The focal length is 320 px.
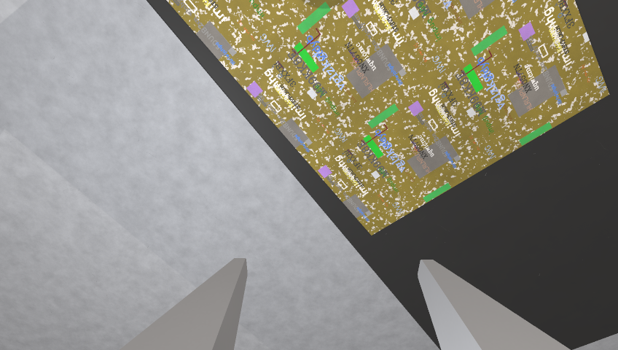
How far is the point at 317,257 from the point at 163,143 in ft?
2.557

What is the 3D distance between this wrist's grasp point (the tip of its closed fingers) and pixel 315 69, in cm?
33.2

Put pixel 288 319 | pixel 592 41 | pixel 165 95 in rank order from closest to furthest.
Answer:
pixel 592 41 < pixel 165 95 < pixel 288 319

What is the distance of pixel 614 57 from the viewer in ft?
1.316

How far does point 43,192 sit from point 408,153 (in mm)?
1444

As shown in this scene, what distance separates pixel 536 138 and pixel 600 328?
460 millimetres

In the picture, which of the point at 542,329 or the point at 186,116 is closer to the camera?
the point at 542,329

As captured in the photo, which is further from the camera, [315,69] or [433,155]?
[433,155]

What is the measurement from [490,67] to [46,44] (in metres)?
1.261

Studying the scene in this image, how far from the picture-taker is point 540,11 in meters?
0.377

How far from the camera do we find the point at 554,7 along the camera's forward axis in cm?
37.5

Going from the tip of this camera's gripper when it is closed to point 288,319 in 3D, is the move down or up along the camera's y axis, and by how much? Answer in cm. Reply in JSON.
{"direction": "down", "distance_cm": 67.7}

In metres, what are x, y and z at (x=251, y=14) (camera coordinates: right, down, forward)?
(-0.067, -0.188, 0.379)

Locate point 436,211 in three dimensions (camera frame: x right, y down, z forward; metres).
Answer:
(0.198, 0.057, 0.505)

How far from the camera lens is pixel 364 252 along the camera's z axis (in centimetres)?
54.3

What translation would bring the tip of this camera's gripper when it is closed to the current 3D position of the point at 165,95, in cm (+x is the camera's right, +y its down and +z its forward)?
(-49.4, -30.4, 98.1)

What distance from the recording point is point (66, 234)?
4.495 feet

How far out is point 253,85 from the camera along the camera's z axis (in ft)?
1.367

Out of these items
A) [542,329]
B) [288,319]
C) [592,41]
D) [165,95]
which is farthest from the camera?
[288,319]

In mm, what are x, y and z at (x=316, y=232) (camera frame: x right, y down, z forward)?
(32, 240, 1361)

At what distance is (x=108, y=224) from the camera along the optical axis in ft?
4.415

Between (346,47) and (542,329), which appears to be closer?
(346,47)

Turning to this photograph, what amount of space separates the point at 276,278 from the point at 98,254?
2.580 ft

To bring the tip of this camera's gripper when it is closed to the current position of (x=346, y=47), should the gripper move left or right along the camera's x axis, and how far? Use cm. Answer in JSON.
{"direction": "right", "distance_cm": 3.7}

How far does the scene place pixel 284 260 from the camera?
4.700 ft

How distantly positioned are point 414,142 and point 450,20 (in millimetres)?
154

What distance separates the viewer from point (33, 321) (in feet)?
5.308
